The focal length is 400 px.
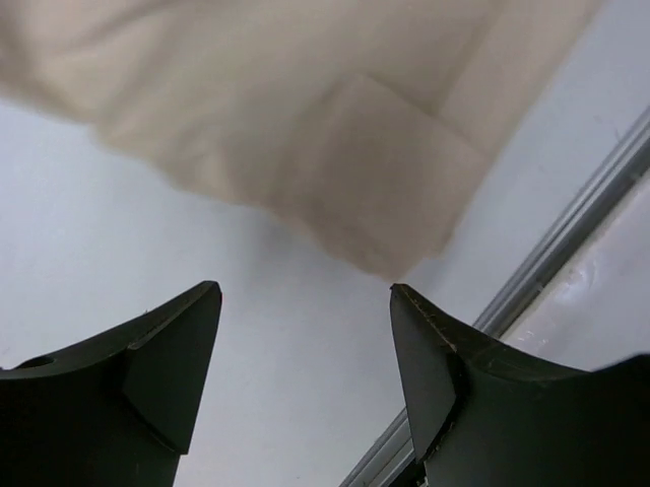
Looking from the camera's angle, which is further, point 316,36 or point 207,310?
point 316,36

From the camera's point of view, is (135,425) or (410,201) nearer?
(135,425)

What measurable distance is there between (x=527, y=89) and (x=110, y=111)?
0.210m

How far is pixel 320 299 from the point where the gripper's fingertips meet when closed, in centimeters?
11.4

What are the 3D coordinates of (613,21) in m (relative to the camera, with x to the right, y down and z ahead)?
(0.147, -0.112, 0.196)

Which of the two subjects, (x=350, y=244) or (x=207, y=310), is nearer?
(x=207, y=310)

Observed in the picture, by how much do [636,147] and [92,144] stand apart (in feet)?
0.991

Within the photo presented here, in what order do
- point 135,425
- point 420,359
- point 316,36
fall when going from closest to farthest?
point 135,425 < point 420,359 < point 316,36

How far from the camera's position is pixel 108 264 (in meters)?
0.229

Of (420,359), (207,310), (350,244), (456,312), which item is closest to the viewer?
(420,359)

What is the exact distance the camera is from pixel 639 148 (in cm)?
23.5

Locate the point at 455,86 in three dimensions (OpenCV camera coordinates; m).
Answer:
(0.070, -0.081, 0.201)

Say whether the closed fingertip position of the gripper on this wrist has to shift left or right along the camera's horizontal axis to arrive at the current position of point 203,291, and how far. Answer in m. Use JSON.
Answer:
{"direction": "left", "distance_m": 0.033}

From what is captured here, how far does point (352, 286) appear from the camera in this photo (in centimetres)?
26.0

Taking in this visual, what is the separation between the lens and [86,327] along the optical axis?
249 millimetres

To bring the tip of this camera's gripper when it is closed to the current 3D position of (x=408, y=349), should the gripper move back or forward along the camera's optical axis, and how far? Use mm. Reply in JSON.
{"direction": "back", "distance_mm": 30}

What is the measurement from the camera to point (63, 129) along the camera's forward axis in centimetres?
18.8

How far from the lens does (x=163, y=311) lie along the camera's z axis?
0.111 meters

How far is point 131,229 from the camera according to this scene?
220 millimetres

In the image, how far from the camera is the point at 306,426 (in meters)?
0.331

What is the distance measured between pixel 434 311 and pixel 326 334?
17.5 centimetres

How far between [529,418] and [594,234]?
26.5 centimetres

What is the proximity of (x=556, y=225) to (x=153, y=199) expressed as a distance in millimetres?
246

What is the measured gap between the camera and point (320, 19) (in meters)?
0.168

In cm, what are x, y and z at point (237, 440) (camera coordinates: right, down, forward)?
(-6.7, 16.1, 32.9)

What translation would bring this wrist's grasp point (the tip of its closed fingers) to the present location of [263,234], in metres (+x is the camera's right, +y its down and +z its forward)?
(-0.026, -0.024, 0.082)

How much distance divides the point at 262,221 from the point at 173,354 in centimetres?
12.9
